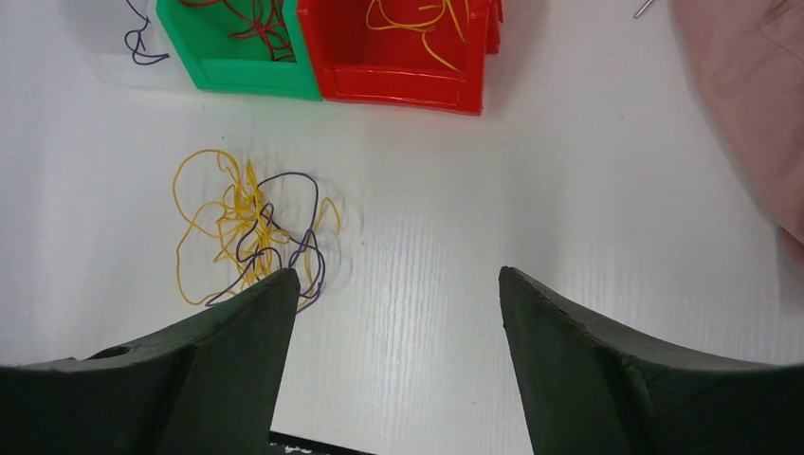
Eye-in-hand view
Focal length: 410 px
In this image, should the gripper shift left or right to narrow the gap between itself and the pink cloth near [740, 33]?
right
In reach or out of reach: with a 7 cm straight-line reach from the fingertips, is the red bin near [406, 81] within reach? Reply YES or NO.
NO
